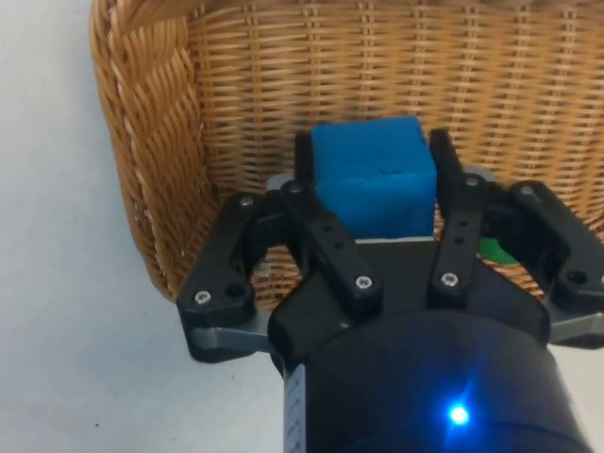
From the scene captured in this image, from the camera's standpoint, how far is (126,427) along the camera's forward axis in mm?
492

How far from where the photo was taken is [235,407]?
0.479 meters

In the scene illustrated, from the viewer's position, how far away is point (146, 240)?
0.289 metres

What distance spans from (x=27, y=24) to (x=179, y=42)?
0.081 meters

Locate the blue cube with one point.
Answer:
[373, 184]

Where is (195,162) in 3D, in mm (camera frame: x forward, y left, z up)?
(310, 59, 40)

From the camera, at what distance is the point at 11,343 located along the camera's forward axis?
16.70 inches

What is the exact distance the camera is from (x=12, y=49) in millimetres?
293

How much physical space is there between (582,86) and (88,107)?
0.261m

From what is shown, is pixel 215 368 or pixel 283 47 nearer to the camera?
pixel 283 47

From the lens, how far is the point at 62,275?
0.385m

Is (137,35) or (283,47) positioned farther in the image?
(283,47)

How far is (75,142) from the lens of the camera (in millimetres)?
326

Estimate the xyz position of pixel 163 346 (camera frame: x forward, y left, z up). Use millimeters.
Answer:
(431, 106, -83)

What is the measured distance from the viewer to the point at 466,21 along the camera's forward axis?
278 millimetres

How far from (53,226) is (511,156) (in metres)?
0.278

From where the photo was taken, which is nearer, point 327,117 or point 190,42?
point 190,42

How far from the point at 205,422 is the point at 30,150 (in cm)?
27.3
